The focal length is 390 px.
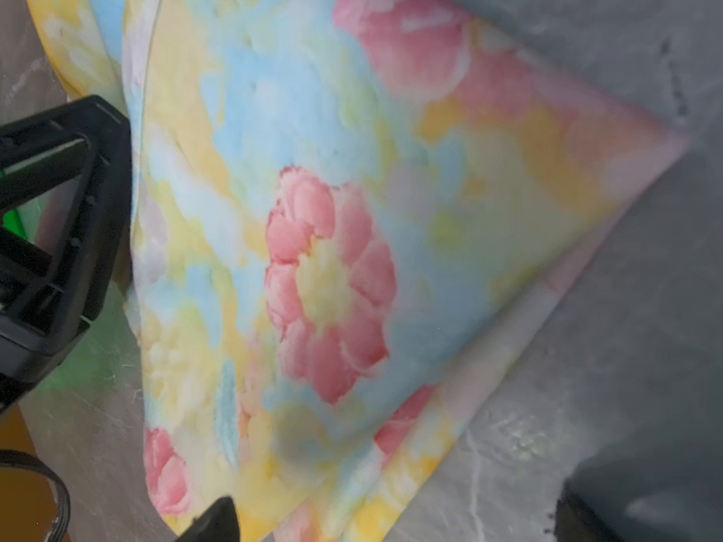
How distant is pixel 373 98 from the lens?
0.280 feet

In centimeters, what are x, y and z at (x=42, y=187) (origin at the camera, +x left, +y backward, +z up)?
(13.0, -17.7, 3.2)

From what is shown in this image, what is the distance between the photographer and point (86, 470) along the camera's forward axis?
0.421 m

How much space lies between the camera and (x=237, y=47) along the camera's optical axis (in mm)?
103

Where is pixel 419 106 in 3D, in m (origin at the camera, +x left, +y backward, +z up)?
(-0.012, -0.081, 0.031)

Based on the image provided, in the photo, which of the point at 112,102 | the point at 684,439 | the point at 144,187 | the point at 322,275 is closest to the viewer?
the point at 684,439

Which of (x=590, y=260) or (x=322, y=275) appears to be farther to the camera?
(x=322, y=275)

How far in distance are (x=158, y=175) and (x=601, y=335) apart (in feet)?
0.438

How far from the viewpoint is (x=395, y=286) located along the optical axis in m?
0.091

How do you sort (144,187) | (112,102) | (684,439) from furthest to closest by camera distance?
(112,102), (144,187), (684,439)

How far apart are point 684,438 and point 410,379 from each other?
5.8 cm

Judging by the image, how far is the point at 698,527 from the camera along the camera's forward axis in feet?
0.235

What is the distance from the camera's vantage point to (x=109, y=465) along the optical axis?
35.6 cm

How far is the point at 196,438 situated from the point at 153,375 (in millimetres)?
29

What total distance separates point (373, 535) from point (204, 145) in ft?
0.419

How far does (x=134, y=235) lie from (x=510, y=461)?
142 millimetres

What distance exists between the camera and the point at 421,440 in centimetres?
10.8

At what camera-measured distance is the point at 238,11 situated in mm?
101

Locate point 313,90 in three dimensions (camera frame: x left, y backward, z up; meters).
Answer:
(0.010, -0.093, 0.038)

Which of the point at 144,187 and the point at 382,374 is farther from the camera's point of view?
the point at 144,187

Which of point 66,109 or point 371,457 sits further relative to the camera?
point 66,109

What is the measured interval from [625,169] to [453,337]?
46mm

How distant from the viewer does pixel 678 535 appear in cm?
7.4
